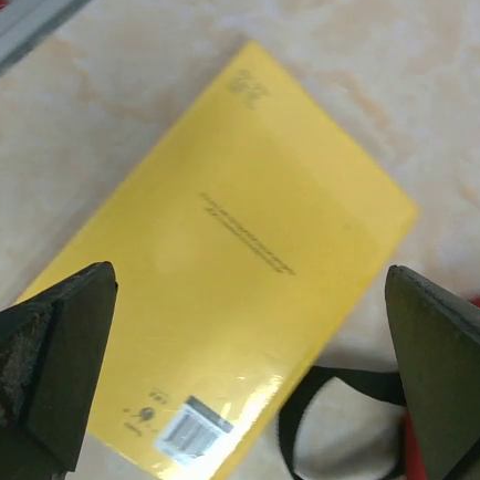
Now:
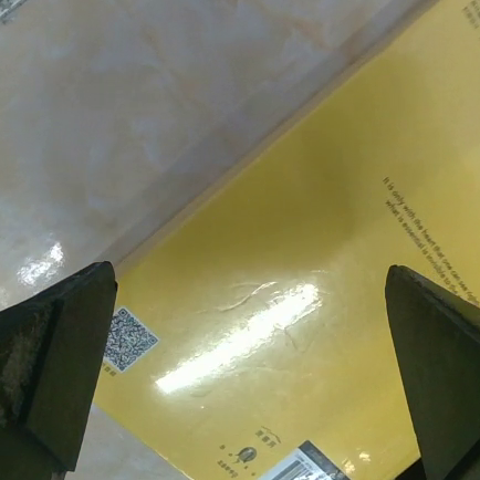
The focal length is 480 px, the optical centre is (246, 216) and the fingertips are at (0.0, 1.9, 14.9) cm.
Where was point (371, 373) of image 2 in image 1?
[229, 335]
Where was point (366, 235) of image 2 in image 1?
[197, 231]
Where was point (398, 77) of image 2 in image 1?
[197, 129]
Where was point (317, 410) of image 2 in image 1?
[194, 369]
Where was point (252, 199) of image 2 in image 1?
[117, 218]
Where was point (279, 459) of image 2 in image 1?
[172, 415]
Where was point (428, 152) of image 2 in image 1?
[228, 172]
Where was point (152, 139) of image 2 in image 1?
[45, 193]
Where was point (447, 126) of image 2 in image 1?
[236, 155]
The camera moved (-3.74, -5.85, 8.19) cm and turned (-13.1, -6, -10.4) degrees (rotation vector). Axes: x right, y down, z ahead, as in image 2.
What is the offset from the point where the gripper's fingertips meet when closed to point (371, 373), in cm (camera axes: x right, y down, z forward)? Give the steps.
In image 1: (229, 335)
Lens distortion: small
With the camera's turn undone = (229, 335) rotated by (13.1, 6, 10.4) degrees = (268, 223)
Parallax in y = 223 - 373 = -150 px
Pixels from centre = 223 - 216 = 7 px
Depth = (focal length * move down - pixels from centre * move ahead) / parallax = (480 * (-5.85) - 7 * 8.19) / (-150) = (-2808 - 57.33) / (-150) = -2865.33 / (-150) = 19.1 cm
Right of the camera = (x - centre x) * depth / focal length = (371 - 246) * 19.1 / 480 = 5.0 cm
Down from the camera = (y - centre y) * depth / focal length = (373 - 216) * 19.1 / 480 = 6.2 cm
From the fingertips = (right, down, depth) - fingertips = (5.0, 6.2, 19.1) - (0.0, 1.9, 14.9) = (5.0, 4.3, 4.2) cm
Would the fingertips close on that exact spot? no
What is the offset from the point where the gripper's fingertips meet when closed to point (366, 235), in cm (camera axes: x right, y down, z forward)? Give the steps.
In image 1: (197, 231)
Lens distortion: small
With the camera's turn undone = (197, 231) rotated by (13.1, 6, 10.4) degrees = (255, 116)
Parallax in y = 116 - 235 = -119 px
Pixels from centre = 116 - 216 = -100 px
Depth = (focal length * move down - pixels from centre * move ahead) / parallax = (480 * (-5.85) - (-100) * 8.19) / (-119) = (-2808 - (-819)) / (-119) = -1989 / (-119) = 16.7 cm
Right of the camera = (x - centre x) * depth / focal length = (366 - 246) * 16.7 / 480 = 4.2 cm
Down from the camera = (y - centre y) * depth / focal length = (235 - 216) * 16.7 / 480 = 0.7 cm
From the fingertips = (right, down, depth) - fingertips = (4.2, 0.7, 16.7) - (0.0, 1.9, 14.9) = (4.2, -1.2, 1.8) cm
Would the fingertips close on that exact spot? no
